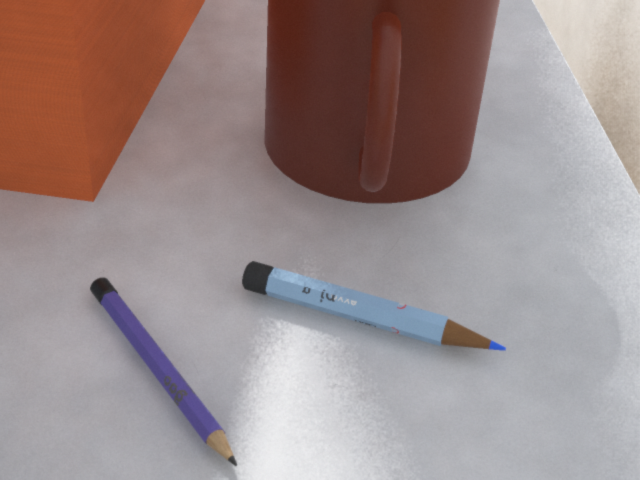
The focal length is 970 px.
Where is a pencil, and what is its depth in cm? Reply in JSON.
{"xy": [361, 307], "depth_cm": 32.5}
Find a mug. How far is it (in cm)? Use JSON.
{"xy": [336, 93], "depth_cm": 35.8}
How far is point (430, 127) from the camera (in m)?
0.368
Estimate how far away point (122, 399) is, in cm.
29.9
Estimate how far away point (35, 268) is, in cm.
34.4
